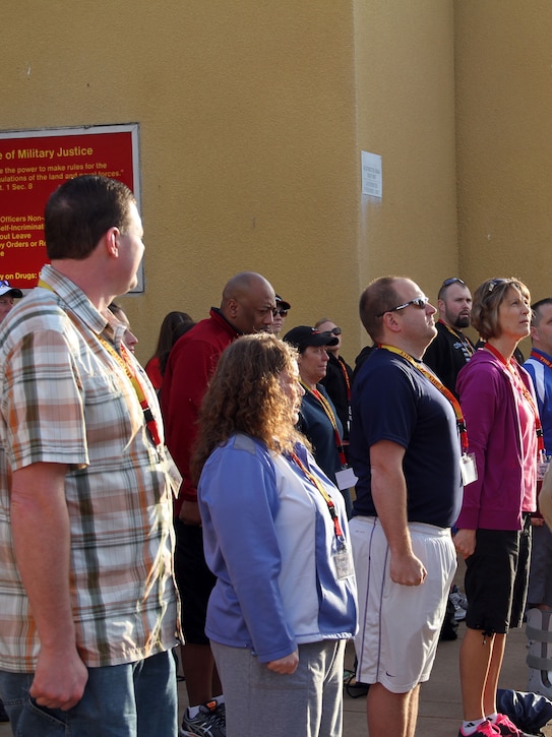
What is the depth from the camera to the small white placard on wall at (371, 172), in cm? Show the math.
Edge pixels: (371, 152), (372, 198)
Physical span parallel to the image plane ≈ 34.6 cm
Span in pixels = sqrt((372 - 371)^2 + (198 - 152)^2) = 46 px
Focal length ≈ 1140 px
Depth = focal length * physical span / span in pixels = 1140 * 34.6 / 46 = 857.5 cm
